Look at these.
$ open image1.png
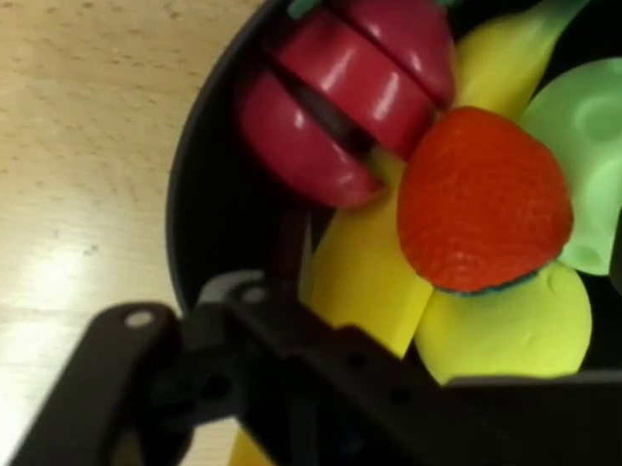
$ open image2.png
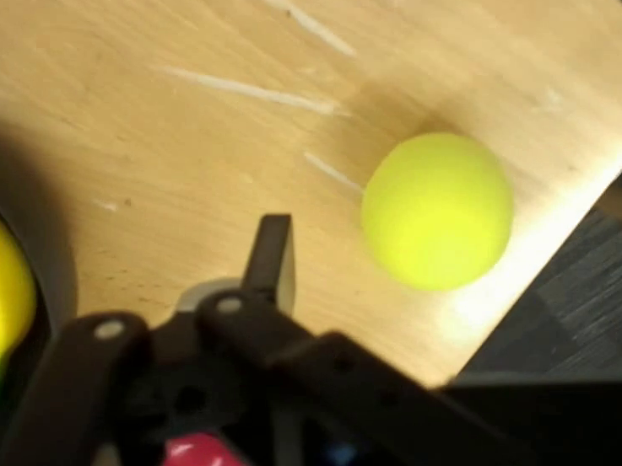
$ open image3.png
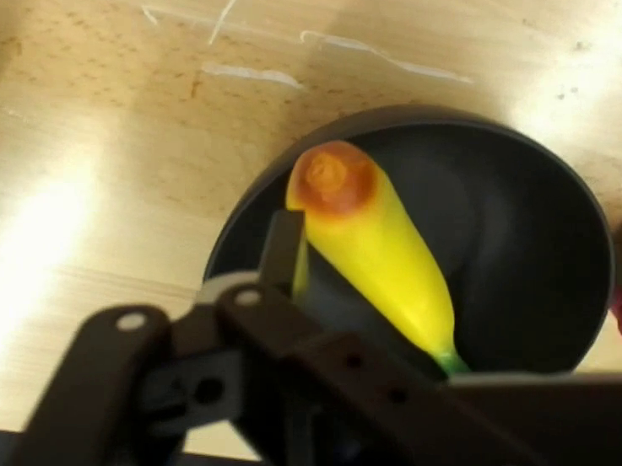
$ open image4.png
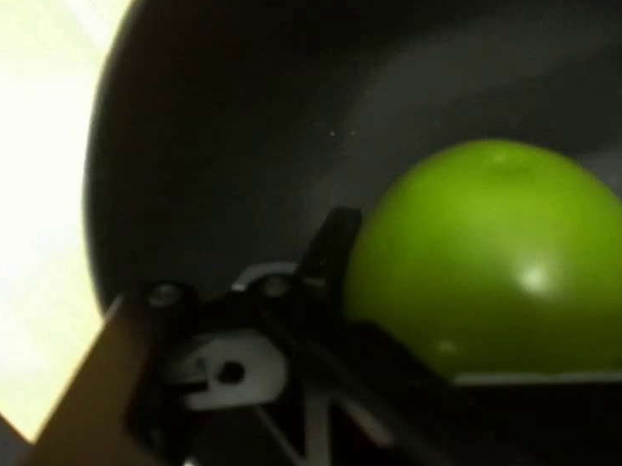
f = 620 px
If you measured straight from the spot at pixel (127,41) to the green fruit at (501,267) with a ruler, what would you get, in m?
Looks like 0.077 m.
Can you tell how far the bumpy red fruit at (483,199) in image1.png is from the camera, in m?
Looks like 0.147 m.
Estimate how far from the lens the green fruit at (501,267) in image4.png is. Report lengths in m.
Estimated at 0.108 m.
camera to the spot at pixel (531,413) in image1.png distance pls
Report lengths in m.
Depth: 0.085 m.
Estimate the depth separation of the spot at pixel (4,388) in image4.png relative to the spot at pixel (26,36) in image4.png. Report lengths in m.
It's 0.051 m deeper.
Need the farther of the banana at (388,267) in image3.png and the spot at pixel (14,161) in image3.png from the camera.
The farther one is the spot at pixel (14,161) in image3.png.
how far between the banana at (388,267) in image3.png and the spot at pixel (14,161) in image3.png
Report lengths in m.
Around 0.167 m, point to point.
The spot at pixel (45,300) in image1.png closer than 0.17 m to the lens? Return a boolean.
false
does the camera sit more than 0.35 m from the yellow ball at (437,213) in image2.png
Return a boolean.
false
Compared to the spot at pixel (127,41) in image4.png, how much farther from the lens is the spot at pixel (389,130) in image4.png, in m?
Depth difference is 0.060 m.
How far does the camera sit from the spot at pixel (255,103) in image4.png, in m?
The spot at pixel (255,103) in image4.png sits about 0.154 m away.
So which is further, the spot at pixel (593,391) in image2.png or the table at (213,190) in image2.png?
That's the table at (213,190) in image2.png.
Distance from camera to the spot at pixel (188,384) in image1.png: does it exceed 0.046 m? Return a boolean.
true
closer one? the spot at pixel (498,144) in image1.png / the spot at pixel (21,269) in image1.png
The spot at pixel (498,144) in image1.png, I think.
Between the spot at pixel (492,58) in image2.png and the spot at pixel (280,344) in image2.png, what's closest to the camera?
That would be the spot at pixel (280,344) in image2.png.
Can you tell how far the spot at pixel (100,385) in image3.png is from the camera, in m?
Approximately 0.094 m.
